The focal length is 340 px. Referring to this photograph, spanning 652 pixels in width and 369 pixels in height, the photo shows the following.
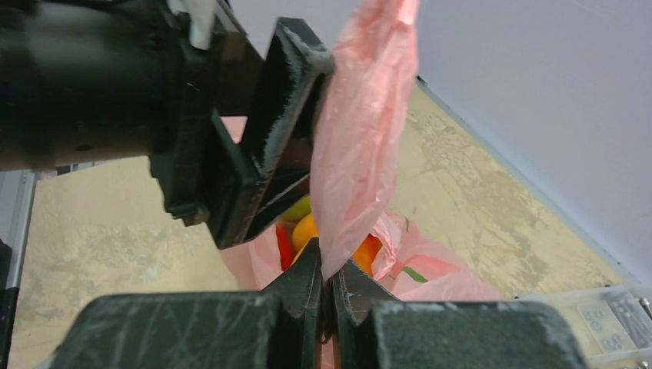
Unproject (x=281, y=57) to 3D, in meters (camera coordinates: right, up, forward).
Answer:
(-0.015, 0.038, 0.096)

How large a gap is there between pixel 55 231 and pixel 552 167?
28.88 inches

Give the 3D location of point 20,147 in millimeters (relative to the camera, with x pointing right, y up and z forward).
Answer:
(-88, 12, 93)

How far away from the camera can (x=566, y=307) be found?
400 mm

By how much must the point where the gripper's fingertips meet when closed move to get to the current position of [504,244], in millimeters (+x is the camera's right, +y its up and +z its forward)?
(240, -50, 311)

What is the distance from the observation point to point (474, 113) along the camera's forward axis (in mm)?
631

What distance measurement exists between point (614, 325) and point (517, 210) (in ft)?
0.585

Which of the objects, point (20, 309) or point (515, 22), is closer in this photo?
point (20, 309)

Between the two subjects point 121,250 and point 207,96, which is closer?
point 207,96

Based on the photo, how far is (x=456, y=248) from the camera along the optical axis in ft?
1.485

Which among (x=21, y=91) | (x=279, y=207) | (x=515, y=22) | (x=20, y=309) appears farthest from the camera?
(x=515, y=22)

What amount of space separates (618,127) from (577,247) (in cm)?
16.6

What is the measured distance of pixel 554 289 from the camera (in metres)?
0.418

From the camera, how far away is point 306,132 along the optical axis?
11.6cm

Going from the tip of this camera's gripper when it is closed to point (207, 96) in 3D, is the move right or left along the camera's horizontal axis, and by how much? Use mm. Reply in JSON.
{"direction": "left", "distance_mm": 36}

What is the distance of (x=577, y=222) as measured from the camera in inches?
19.37

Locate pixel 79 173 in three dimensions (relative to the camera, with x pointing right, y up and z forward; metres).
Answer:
(-0.404, 0.025, 0.528)

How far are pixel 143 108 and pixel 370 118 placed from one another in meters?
0.071

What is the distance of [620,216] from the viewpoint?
44.3 centimetres

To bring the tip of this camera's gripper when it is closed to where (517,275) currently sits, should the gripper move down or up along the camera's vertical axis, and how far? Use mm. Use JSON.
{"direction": "down", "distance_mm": 86}

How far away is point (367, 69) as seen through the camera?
94 mm

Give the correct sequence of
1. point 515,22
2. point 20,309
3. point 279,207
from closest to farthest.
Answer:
point 279,207, point 20,309, point 515,22

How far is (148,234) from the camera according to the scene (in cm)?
45.9

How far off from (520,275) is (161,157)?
0.450 metres

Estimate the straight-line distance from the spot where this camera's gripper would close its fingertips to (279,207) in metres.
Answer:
0.036

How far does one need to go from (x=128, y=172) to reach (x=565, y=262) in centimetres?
65.7

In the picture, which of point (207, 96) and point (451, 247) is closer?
point (207, 96)
